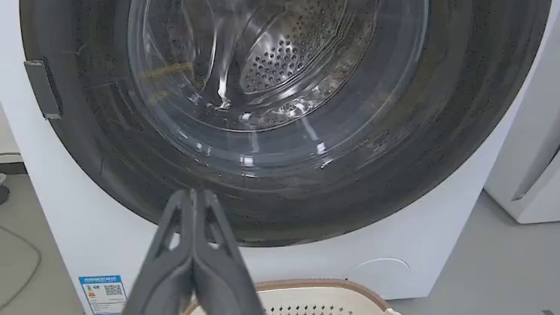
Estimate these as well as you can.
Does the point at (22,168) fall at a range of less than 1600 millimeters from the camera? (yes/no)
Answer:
Yes
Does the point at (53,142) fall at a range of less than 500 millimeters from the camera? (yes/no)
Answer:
Yes
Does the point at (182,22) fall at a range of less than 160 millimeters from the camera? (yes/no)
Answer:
No
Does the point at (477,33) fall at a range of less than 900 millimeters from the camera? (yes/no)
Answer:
Yes
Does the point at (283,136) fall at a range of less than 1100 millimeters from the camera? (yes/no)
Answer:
Yes
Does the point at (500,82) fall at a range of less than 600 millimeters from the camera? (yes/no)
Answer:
Yes
